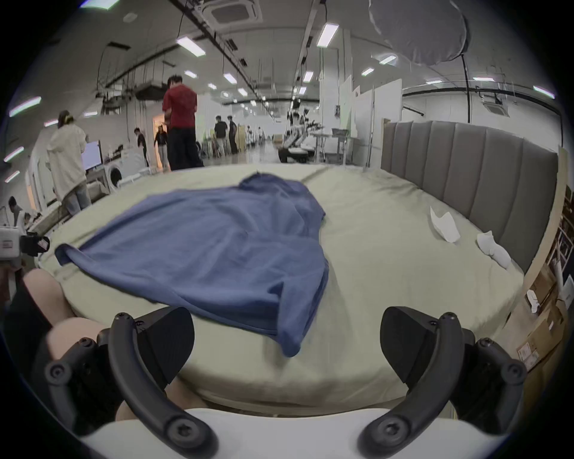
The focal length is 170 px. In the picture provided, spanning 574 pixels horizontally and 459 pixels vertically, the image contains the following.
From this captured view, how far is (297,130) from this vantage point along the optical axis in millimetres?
3549

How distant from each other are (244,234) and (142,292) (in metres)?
0.18

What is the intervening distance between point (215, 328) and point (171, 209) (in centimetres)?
36.9

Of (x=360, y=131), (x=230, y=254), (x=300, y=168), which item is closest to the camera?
(x=230, y=254)

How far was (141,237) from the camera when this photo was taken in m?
0.27

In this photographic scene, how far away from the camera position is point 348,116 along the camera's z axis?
120.67 inches

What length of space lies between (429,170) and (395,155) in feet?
1.04

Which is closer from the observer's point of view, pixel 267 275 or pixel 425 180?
pixel 267 275

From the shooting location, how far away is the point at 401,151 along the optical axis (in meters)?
0.76

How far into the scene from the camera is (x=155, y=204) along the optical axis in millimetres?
404

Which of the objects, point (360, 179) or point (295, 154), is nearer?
point (360, 179)

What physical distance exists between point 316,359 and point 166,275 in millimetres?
211

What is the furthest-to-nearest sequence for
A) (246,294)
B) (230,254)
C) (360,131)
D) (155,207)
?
(360,131)
(155,207)
(230,254)
(246,294)

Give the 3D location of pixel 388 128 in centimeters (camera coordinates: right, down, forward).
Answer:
(66.7, -67.0, 86.3)

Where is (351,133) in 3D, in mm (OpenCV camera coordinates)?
(1373, -2041, 3078)

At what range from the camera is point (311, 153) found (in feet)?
14.18

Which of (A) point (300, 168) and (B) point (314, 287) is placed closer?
(B) point (314, 287)

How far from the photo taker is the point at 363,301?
0.18 m

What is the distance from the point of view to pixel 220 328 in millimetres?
150

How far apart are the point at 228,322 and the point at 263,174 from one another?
0.46 metres

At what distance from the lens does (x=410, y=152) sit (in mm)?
684

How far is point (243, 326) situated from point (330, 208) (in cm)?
33.7

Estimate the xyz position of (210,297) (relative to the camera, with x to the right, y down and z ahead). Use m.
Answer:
(-0.082, 0.073, 0.162)
